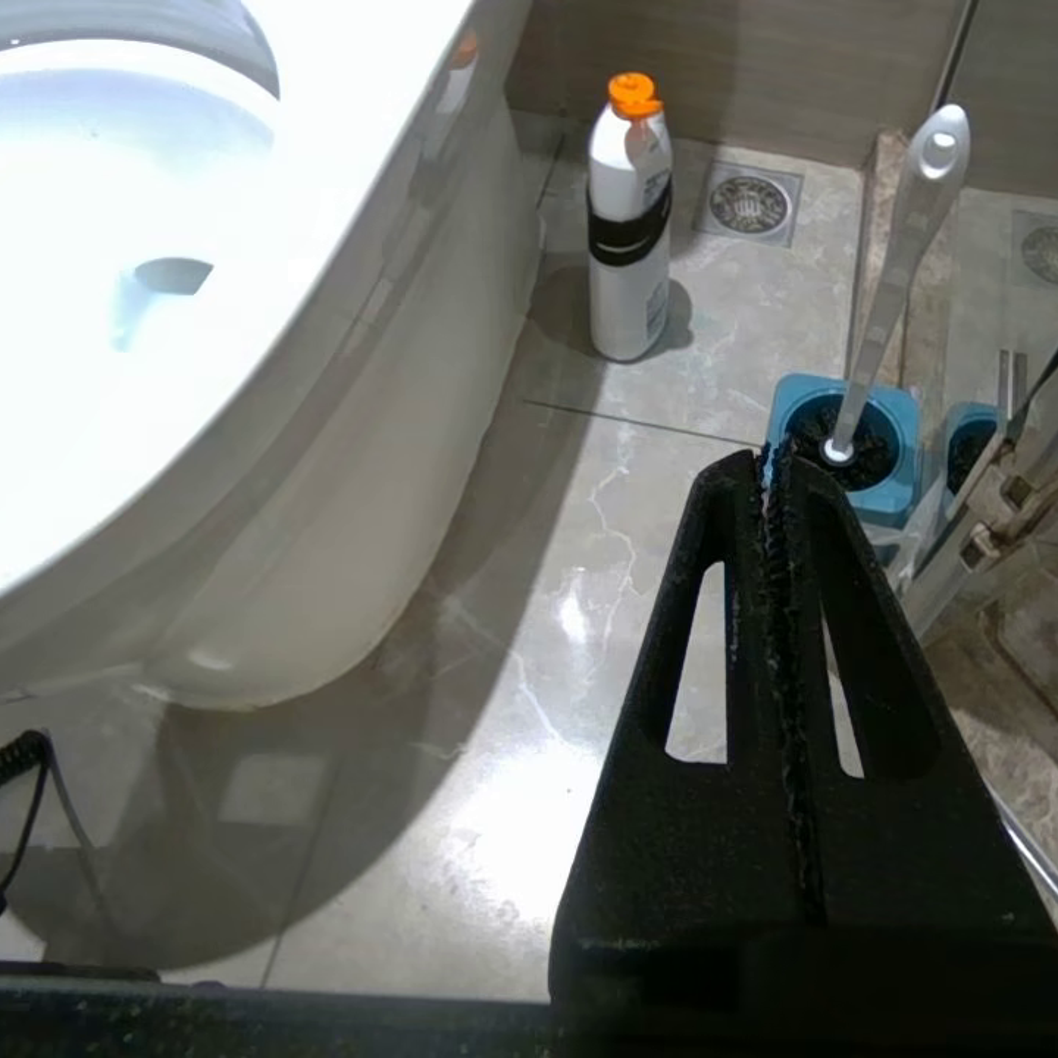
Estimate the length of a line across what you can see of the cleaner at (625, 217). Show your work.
Actual size ~ 6.4 cm
Edges: (587, 217), (670, 217)
Size in pixels = 670 - 587 = 83 px
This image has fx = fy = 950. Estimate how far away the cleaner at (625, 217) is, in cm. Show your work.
Depth = focal length * actual size / size in pixels = 950 * 6.4 / 83 = 73.3 cm
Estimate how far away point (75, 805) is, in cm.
68.0
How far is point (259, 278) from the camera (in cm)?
39.2
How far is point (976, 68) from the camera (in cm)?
78.2
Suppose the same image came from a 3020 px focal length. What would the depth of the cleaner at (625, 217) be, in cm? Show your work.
Depth = focal length * actual size / size in pixels = 3020 * 6.4 / 83 = 232.9 cm
